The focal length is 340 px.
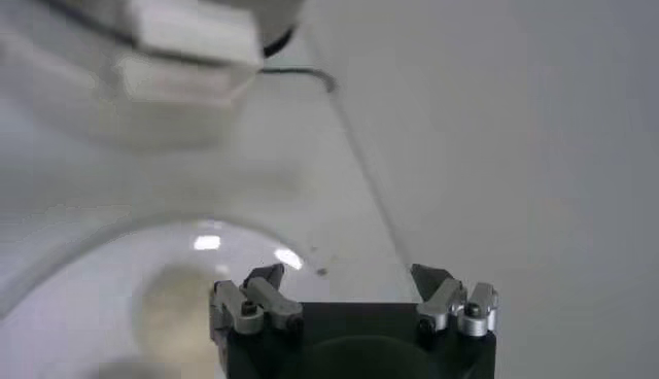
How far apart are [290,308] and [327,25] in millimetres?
515

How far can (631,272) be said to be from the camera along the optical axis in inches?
12.50

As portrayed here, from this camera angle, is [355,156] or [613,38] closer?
[613,38]

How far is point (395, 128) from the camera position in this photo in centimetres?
54.9

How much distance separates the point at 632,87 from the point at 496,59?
152 millimetres

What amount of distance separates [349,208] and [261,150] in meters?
0.136

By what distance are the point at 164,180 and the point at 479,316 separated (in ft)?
1.026

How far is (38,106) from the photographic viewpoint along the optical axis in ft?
1.018

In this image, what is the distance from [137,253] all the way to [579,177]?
0.443 meters

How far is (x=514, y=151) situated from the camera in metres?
0.411

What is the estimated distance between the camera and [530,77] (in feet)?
1.284

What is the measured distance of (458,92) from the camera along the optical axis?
1.561ft

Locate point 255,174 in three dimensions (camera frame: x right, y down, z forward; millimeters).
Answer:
(-91, -19, 395)

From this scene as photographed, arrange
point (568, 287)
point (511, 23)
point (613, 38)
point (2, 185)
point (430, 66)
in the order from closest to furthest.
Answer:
point (2, 185), point (613, 38), point (568, 287), point (511, 23), point (430, 66)

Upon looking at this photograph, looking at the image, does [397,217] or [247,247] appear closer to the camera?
[247,247]

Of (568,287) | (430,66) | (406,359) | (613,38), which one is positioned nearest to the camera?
(406,359)

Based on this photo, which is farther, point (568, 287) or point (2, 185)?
point (568, 287)

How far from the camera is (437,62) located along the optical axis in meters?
0.500

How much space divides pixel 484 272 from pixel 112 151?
460 millimetres

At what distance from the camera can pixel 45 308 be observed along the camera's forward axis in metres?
0.255

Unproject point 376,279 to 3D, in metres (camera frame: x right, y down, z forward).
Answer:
(0.055, 0.112, 0.428)

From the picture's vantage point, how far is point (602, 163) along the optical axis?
0.333 metres

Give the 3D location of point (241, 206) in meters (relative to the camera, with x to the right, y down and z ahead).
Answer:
(-0.101, 0.017, 0.371)
